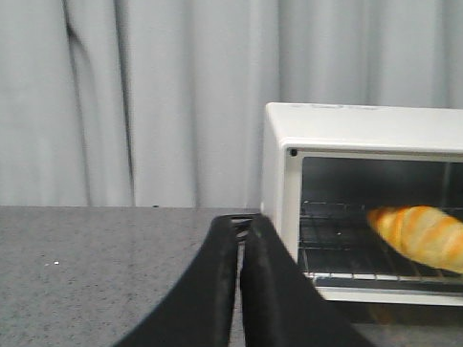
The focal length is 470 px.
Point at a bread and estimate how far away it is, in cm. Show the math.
Position in the image: (422, 233)
Edge pixels: (433, 266), (449, 216)
Span in the image = sqrt((449 - 433)^2 + (266 - 216)^2) = 52 px
Physical span: about 5.6 cm
Distance = focal length * physical span / span in the image = 470 * 5.6 / 52 = 50.6 cm
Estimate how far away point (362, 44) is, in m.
0.78
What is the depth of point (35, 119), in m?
0.75
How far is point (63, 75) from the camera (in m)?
0.73
